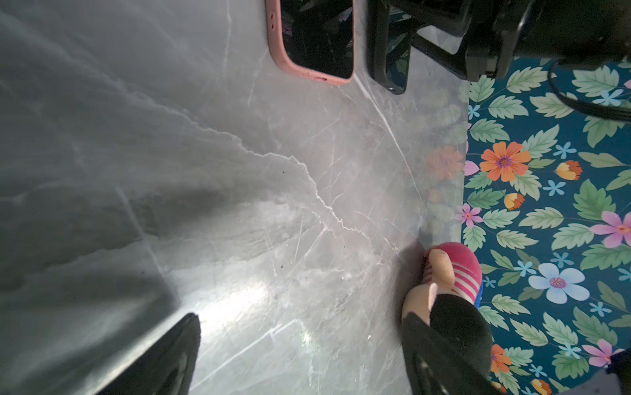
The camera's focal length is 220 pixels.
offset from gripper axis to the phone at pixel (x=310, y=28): right 0.6 cm; up 11.6 cm
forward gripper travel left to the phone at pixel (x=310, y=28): 10.4 cm
